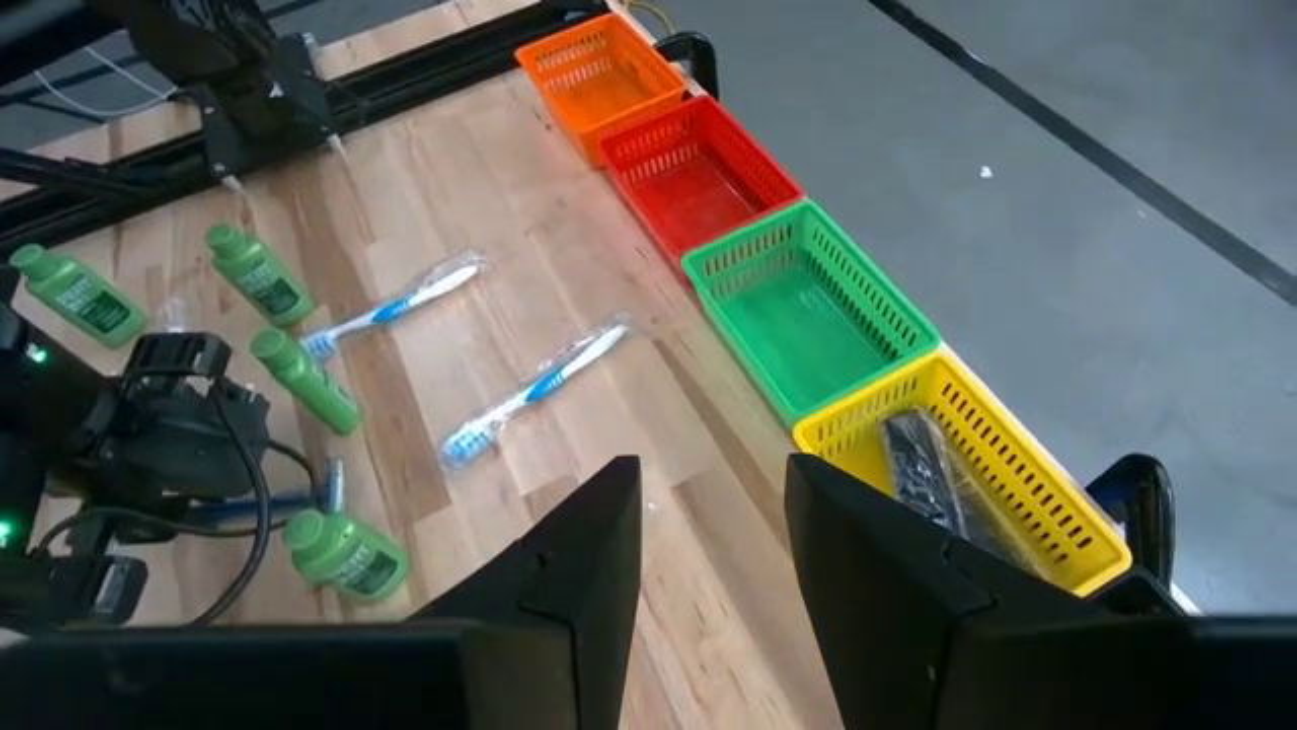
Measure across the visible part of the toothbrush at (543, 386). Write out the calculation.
Actual size ≈ 16.8 cm
Edges: (444, 461), (627, 323)
Size in the image = √((627 − 444)² + (461 − 323)²) = 229 px
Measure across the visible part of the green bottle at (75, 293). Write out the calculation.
Actual size ≈ 4.0 cm
Edges: (61, 313), (92, 271)
Size in the image = √((92 − 61)² + (313 − 271)²) = 52 px
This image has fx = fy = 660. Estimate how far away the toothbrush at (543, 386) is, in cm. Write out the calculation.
Depth = focal length × actual size ÷ size in the image = 660 × 16.8 ÷ 229 = 48.4 cm
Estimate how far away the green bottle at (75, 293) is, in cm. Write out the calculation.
Depth = focal length × actual size ÷ size in the image = 660 × 4.0 ÷ 52 = 50.8 cm
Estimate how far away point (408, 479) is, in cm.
46.0
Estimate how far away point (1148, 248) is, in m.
1.530
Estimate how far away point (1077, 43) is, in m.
1.973
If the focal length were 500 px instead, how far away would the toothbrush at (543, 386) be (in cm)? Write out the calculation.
Depth = focal length × actual size ÷ size in the image = 500 × 16.8 ÷ 229 = 36.7 cm
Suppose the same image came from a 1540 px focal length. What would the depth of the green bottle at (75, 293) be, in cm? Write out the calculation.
Depth = focal length × actual size ÷ size in the image = 1540 × 4.0 ÷ 52 = 118.5 cm
